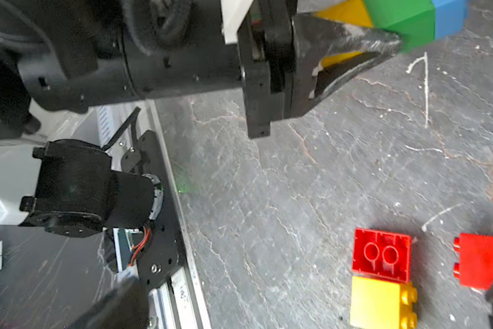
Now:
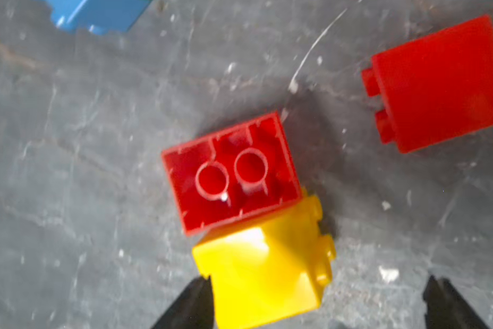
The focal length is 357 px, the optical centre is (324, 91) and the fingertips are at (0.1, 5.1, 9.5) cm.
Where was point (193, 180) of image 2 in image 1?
[363, 247]
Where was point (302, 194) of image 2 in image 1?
[408, 281]
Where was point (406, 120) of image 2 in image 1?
[474, 276]
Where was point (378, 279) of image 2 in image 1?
out of view
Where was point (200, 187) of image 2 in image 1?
[364, 252]
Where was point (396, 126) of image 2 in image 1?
[465, 277]
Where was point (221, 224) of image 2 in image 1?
[367, 274]
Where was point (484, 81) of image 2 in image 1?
out of view
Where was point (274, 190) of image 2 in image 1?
[396, 271]
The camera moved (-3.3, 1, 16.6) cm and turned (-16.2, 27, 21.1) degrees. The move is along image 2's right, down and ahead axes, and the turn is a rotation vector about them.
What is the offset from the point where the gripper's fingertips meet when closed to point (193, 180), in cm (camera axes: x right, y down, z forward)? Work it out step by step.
Same point in image 1: (363, 247)
Lens distortion: small, but non-square pixels can throw off triangulation
Depth: about 13.9 cm
Right of the camera: about -5.1 cm
Down from the camera: about 3.2 cm
Offset = (right, down, depth) - fingertips = (-5.1, 3.2, 13.9) - (0.1, 5.1, 9.5) = (-5.2, -1.9, 4.4) cm
Between the fingers? no
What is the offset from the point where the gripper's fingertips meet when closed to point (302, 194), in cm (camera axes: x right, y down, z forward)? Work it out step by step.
Same point in image 1: (408, 281)
Lens distortion: small, but non-square pixels can throw off triangulation
Depth: about 13.3 cm
Right of the camera: about -0.8 cm
Down from the camera: about 3.6 cm
Offset = (right, down, depth) - fingertips = (-0.8, 3.6, 13.3) - (0.1, 5.1, 9.5) = (-0.9, -1.5, 3.8) cm
Between the fingers? no
